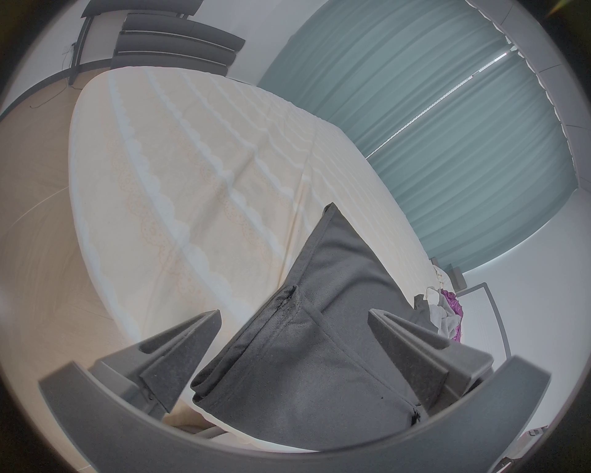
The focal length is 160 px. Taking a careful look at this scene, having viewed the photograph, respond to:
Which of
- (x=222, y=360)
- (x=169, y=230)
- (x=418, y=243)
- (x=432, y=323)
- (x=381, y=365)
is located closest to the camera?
(x=222, y=360)

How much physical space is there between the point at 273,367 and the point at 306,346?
1.53 inches

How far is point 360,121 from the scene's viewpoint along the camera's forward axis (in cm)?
126.9

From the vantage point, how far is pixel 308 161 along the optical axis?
0.324 m

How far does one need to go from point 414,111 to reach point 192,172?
1758 millimetres

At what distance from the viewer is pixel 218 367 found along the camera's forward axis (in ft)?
0.273

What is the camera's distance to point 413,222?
4.634ft

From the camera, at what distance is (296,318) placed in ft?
0.462

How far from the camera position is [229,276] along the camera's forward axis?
12.8 cm

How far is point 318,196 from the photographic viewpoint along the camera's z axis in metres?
0.286

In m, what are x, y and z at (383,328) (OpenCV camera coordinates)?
(0.049, 0.051, 0.075)

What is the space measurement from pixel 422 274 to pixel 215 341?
0.876m

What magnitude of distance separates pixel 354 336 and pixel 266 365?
129mm

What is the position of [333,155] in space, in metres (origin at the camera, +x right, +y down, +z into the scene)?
(0.130, -0.276, 0.498)

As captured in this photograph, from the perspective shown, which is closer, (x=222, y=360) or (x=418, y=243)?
(x=222, y=360)

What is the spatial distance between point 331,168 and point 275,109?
0.811 feet

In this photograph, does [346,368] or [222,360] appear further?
[346,368]

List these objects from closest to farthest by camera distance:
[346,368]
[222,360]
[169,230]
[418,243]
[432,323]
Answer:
1. [222,360]
2. [169,230]
3. [346,368]
4. [432,323]
5. [418,243]

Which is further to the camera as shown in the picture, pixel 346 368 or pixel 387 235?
pixel 387 235

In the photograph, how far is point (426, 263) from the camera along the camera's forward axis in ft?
3.008

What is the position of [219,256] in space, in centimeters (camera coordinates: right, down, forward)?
(-6.5, 1.8, 12.9)

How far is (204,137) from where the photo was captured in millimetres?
172
